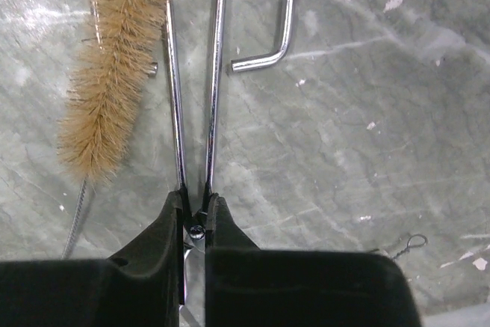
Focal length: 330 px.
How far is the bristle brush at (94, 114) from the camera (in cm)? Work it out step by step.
Real size: about 2.9 cm
Opposite edges: (66, 108), (134, 124)
Size in pixels = sqrt((134 - 66)^2 + (124 - 108)^2) = 70 px
Depth = focal length * real size / size in pixels = 330 * 2.9 / 70 = 13.7 cm
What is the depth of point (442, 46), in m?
0.132
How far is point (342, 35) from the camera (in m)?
0.130
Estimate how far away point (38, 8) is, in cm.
12.3
